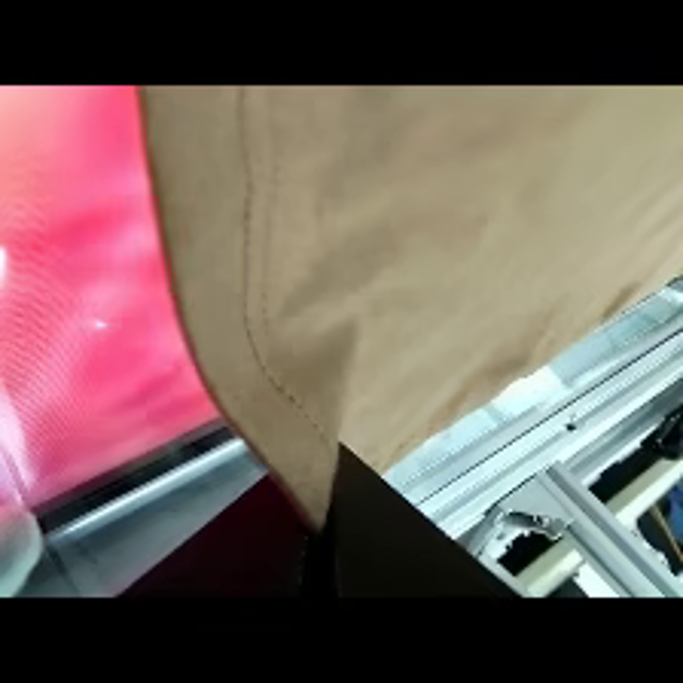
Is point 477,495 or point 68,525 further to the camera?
point 477,495

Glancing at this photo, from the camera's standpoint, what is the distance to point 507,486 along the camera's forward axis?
1.246ft

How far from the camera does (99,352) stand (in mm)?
164

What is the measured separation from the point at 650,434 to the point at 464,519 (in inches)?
13.11

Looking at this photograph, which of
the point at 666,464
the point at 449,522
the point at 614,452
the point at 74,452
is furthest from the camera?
the point at 666,464

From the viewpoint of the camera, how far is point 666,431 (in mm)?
647

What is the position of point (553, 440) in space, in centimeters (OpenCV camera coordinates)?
(13.0, 4.8, 40.5)

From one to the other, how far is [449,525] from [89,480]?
221 mm

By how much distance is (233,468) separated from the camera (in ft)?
0.75

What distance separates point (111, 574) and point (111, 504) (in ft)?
0.08

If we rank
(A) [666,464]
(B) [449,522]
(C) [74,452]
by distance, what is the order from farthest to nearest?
(A) [666,464] > (B) [449,522] > (C) [74,452]

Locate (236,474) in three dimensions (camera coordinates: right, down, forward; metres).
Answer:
(-0.026, 0.038, 0.232)

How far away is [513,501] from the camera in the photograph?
38.0 centimetres

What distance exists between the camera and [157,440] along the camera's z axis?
0.20m

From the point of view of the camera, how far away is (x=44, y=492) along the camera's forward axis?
0.618ft

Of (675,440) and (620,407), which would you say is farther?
(675,440)

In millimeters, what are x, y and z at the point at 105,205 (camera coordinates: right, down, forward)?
(-40, -28, 137)

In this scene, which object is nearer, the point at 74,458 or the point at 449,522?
the point at 74,458

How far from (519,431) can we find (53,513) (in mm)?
266

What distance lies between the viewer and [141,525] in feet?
0.72

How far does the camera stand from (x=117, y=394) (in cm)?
17.9

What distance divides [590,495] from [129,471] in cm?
27.0
